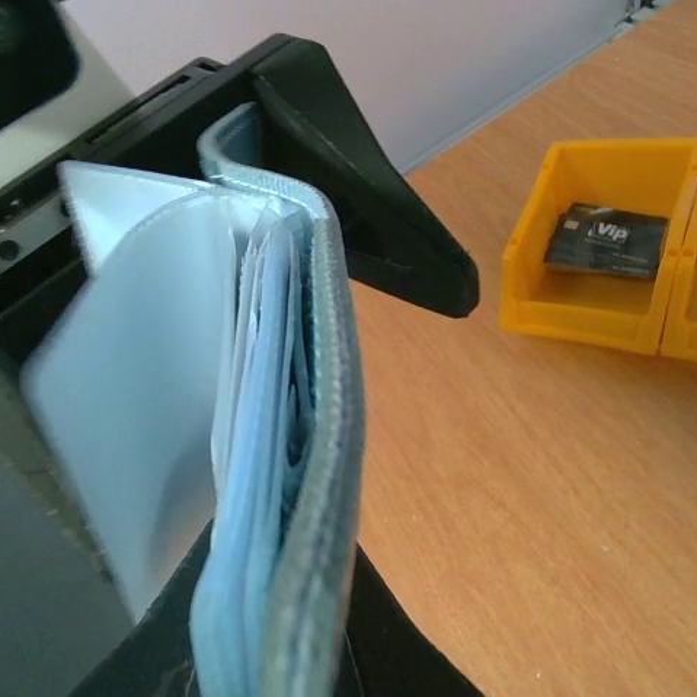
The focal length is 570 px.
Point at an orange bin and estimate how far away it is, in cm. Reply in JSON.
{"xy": [648, 176], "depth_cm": 48.4}
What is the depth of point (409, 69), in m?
0.69
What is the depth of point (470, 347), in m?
0.53
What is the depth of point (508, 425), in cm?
47.8
